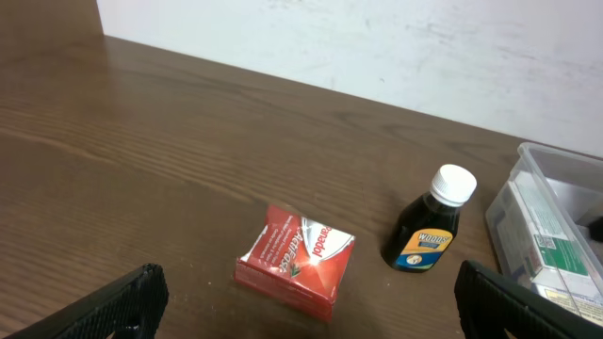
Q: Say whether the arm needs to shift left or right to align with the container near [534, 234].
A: The answer is right.
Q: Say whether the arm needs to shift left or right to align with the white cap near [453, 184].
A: The answer is right.
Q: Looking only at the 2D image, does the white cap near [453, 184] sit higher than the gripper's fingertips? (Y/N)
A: Y.
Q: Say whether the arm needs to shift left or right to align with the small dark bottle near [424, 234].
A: The answer is right.
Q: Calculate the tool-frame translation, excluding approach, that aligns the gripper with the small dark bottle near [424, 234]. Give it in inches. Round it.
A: Move 4 in to the right and 4 in down.
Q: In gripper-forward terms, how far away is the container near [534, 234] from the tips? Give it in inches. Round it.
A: Approx. 6 in.
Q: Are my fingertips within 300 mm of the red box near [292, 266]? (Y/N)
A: Y
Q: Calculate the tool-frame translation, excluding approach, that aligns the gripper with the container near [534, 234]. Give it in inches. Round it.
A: To line the gripper up with the container near [534, 234] in its own frame, it should move 8 in to the right and 4 in down.
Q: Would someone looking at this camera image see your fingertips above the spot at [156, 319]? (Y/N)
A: Y.
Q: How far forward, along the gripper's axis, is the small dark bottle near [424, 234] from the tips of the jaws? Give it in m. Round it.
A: Close to 0.14 m.
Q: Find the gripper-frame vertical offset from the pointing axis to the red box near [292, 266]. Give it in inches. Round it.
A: The gripper's vertical error to the red box near [292, 266], expressed in its own frame, is 4 in down.
